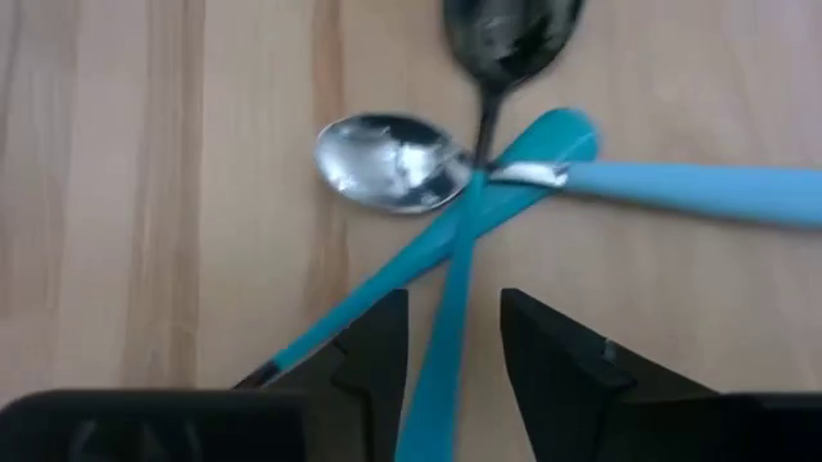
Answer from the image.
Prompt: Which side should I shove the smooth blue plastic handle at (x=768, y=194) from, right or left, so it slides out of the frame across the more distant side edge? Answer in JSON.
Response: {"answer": "right"}

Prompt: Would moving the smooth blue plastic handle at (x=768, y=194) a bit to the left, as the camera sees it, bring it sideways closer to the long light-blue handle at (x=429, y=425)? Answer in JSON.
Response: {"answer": "yes"}

